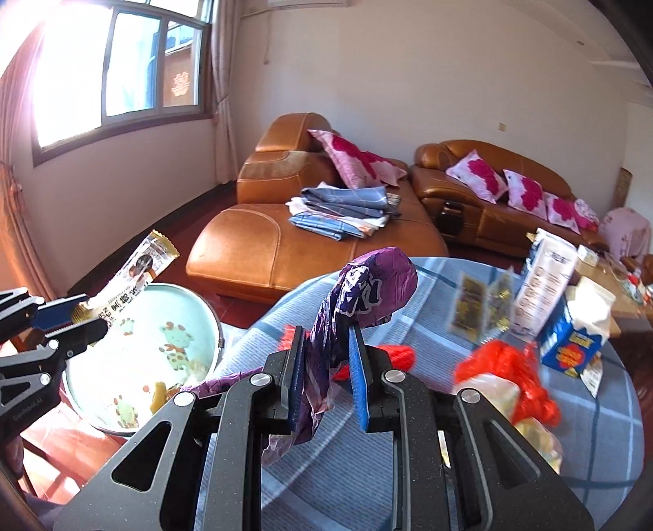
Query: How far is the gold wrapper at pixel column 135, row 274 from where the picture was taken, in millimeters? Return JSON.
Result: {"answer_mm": 153}
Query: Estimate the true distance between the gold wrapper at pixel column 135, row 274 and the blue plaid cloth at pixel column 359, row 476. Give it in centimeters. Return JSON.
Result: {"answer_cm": 22.0}
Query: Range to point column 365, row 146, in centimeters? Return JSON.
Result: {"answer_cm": 228.6}
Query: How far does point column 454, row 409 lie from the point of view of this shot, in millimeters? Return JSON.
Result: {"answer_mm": 63}
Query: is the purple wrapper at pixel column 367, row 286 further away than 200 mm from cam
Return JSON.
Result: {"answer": false}
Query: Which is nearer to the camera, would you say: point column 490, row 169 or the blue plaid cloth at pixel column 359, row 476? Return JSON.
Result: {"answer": "blue plaid cloth at pixel column 359, row 476"}
